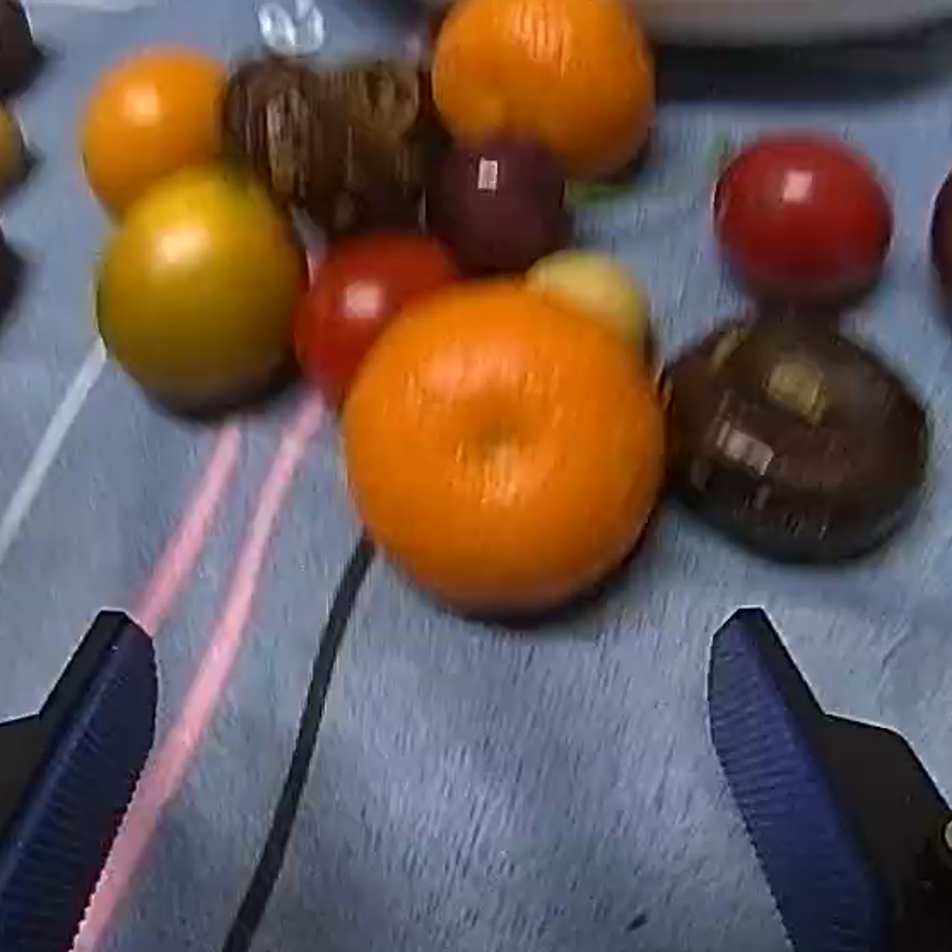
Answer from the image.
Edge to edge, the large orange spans 0.043 meters.
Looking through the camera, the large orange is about 0.134 meters away.
